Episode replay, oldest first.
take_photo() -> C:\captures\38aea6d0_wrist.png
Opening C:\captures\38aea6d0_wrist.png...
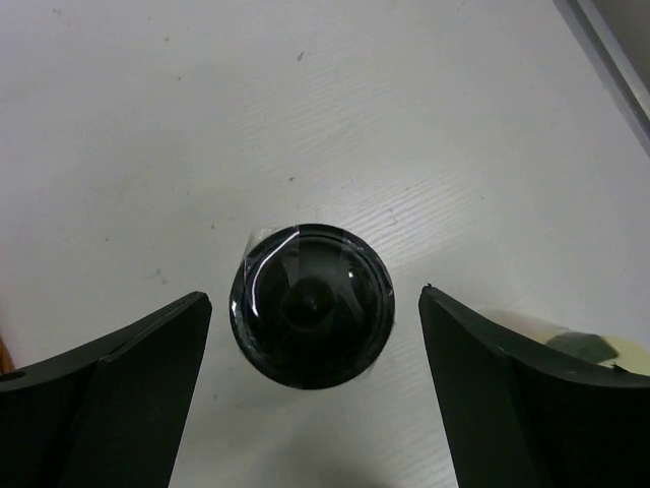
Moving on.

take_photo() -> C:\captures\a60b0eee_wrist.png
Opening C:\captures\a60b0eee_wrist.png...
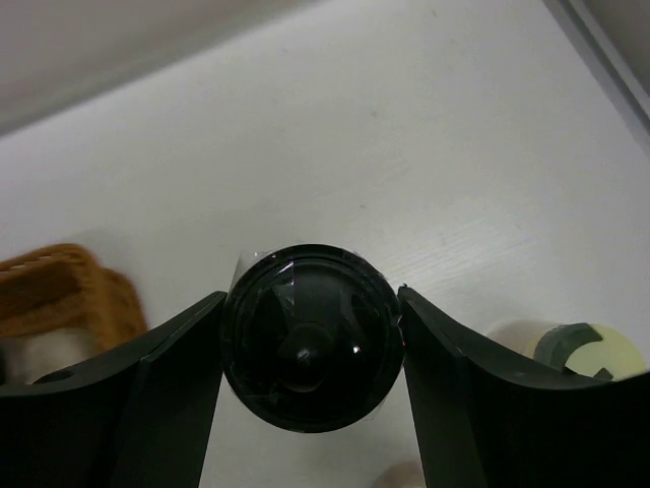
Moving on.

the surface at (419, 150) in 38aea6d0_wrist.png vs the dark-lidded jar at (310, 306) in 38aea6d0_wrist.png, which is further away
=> surface at (419, 150) in 38aea6d0_wrist.png
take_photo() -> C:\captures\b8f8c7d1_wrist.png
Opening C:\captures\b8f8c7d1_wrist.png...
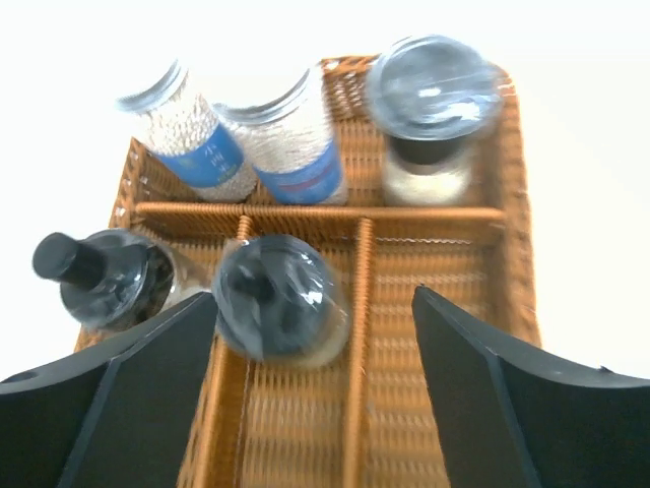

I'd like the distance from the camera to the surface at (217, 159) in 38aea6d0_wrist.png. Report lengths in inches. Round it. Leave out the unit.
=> 11
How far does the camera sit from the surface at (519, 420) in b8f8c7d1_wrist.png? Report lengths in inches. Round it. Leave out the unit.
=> 3
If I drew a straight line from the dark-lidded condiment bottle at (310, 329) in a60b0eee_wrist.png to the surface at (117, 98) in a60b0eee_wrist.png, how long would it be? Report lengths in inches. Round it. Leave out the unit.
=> 15
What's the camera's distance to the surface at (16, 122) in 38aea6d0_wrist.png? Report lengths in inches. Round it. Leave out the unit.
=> 11
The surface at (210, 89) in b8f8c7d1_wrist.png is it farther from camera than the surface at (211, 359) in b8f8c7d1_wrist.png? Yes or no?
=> No
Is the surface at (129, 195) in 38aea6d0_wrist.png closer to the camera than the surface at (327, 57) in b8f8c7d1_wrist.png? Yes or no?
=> Yes
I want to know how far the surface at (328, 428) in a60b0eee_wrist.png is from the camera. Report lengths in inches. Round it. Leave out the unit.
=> 5
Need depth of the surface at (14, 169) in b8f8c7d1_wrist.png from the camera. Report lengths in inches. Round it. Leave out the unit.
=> 16
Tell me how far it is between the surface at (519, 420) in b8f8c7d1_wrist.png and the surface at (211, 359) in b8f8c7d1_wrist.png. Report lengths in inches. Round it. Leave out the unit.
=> 9
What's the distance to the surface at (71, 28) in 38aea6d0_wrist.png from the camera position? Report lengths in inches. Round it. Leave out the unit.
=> 11
